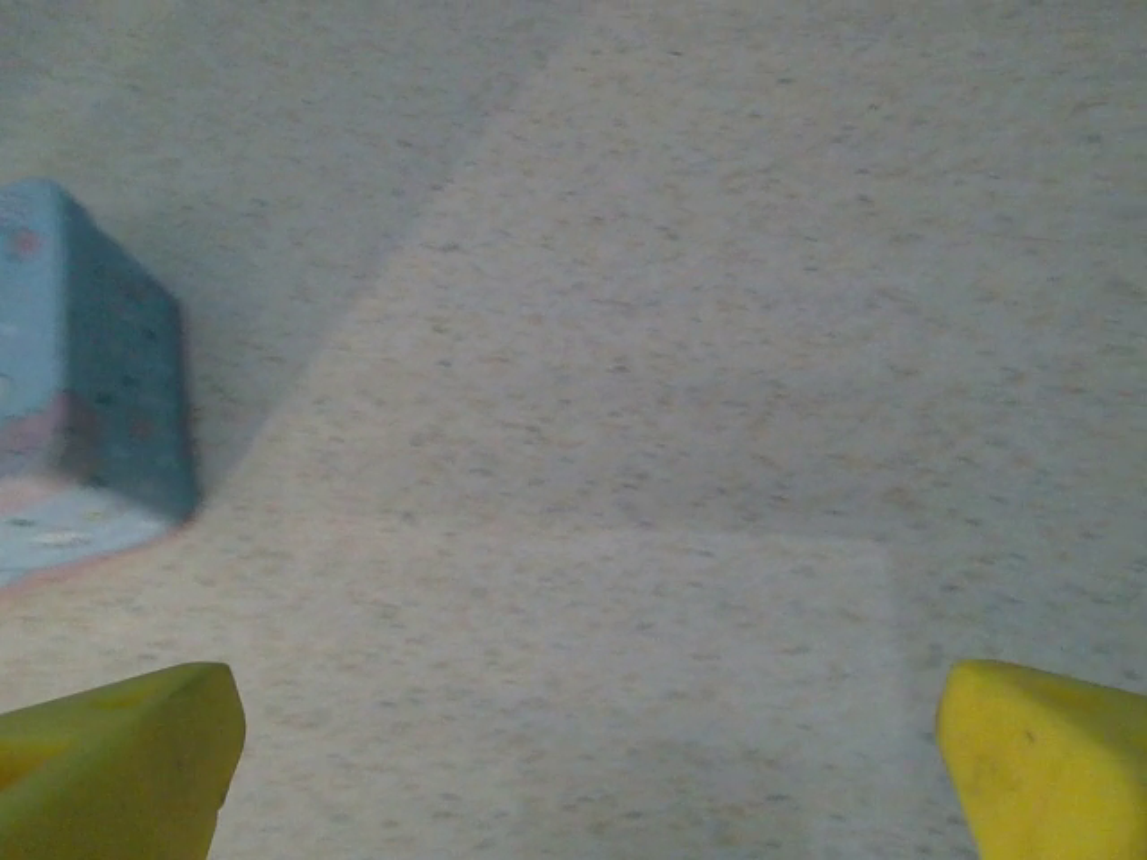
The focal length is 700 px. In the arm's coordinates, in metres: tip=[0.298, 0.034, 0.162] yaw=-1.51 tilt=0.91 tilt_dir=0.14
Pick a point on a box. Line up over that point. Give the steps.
Box: pixel (81, 423)
Spot straight below the gripper: (634, 742)
Offset right in the picture ≈ -0.175 m
Offset up in the picture ≈ 0.095 m
Picture right, in the arm's axes = (cos(yaw), sin(yaw)) = (cos(-1.51), sin(-1.51)) = (0.061, -0.998)
Picture up, in the arm's axes = (-sin(yaw), cos(yaw)) = (0.998, 0.061)
Move = offset right · picture right + offset up · picture up = -0.175 · (0.061, -0.998) + 0.095 · (0.998, 0.061) = (0.084, 0.180) m
Goal = tip + move = (0.298, 0.034) + (0.084, 0.180) = (0.382, 0.214) m
Length of the move = √(0.084² + 0.180²) = 0.199 m
Lined up before moving (within 0.02 m)? 0.199 ≥ 0.02, so no
